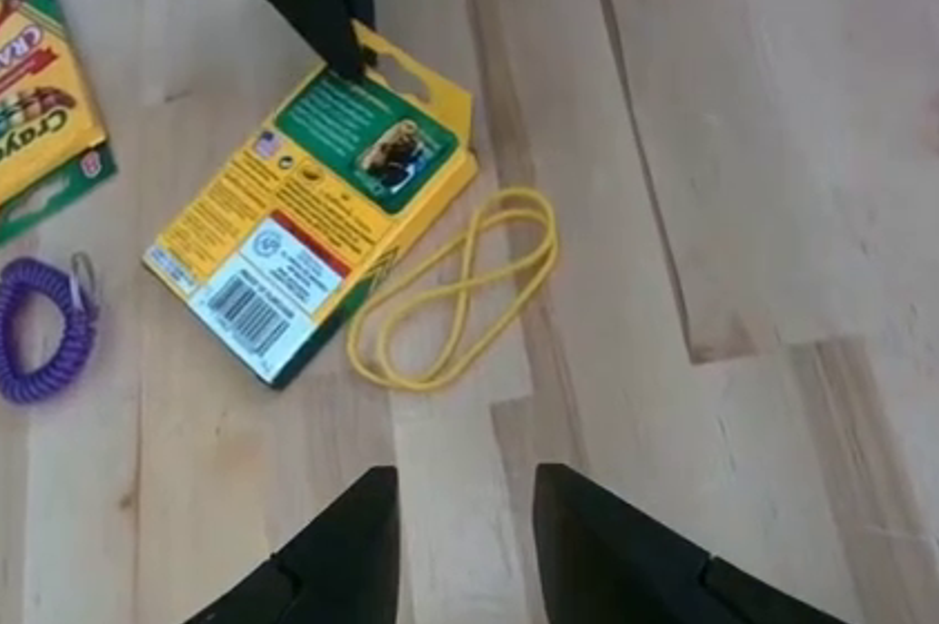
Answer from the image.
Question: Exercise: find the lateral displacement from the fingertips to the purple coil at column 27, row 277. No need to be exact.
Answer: Probably 0.15 m left.

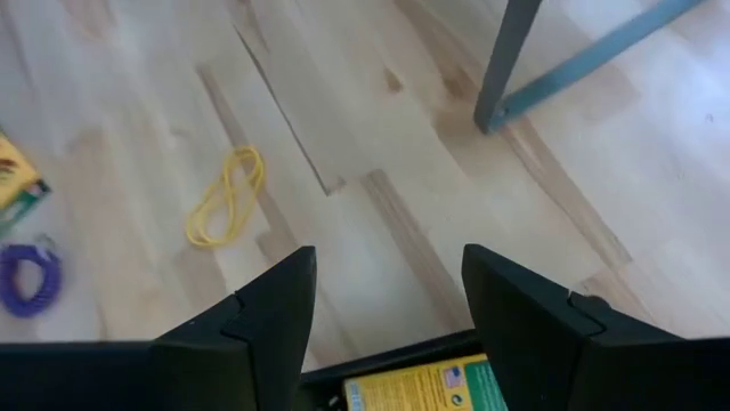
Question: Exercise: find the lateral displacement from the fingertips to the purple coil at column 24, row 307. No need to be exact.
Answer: Probably 0.24 m left.

